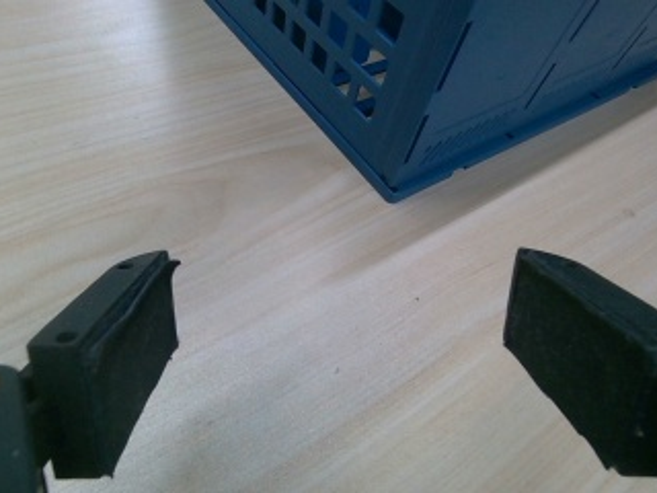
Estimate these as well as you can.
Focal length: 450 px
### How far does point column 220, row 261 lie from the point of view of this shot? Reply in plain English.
Seen from the camera, point column 220, row 261 lies at a depth of 16.8 cm.

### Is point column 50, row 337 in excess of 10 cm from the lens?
Nope

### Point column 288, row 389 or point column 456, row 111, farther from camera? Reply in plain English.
As for point column 288, row 389 and point column 456, row 111, the farther away is point column 456, row 111.

